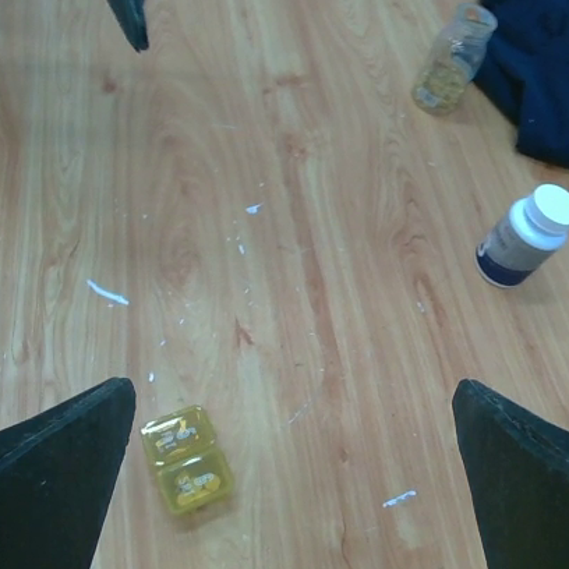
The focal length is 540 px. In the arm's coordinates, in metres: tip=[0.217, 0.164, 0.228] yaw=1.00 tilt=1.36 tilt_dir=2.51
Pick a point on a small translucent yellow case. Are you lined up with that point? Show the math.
Small translucent yellow case: pixel (190, 466)
Going straight down, the gripper lands at: (210, 514)
Offset right in the image ~ -0.016 m
Offset up in the image ~ 0.023 m
Image right, in the arm's axes = (cos(yaw), sin(yaw)) = (cos(1.00), sin(1.00)) = (0.540, 0.841)
Image up, in the arm's axes = (-sin(yaw), cos(yaw)) = (-0.841, 0.540)
Move = offset right * image right + offset up * image up = -0.016 * (0.540, 0.841) + 0.023 * (-0.841, 0.540) = (-0.028, -0.001) m
New position = tip + move = (0.217, 0.164) + (-0.028, -0.001) = (0.189, 0.163) m
Length of the move = sqrt((-0.028)**2 + (-0.001)**2) = 0.028 m
Lined up (within 0.02 m)? 0.028 >= 0.02, so no
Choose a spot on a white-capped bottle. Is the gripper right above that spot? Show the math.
White-capped bottle: pixel (534, 229)
Going straight down, the gripper lands at: (210, 514)
Offset right in the image ~ 0.221 m
Offset up in the image ~ 0.209 m
Image right, in the arm's axes = (cos(yaw), sin(yaw)) = (cos(1.00), sin(1.00)) = (0.540, 0.841)
Image up, in the arm's axes = (-sin(yaw), cos(yaw)) = (-0.841, 0.540)
Move = offset right * image right + offset up * image up = 0.221 * (0.540, 0.841) + 0.209 * (-0.841, 0.540) = (-0.056, 0.299) m
New position = tip + move = (0.217, 0.164) + (-0.056, 0.299) = (0.161, 0.463) m
Length of the move = sqrt((-0.056)**2 + 0.299**2) = 0.304 m
Lined up (within 0.02 m)? 0.304 >= 0.02, so no
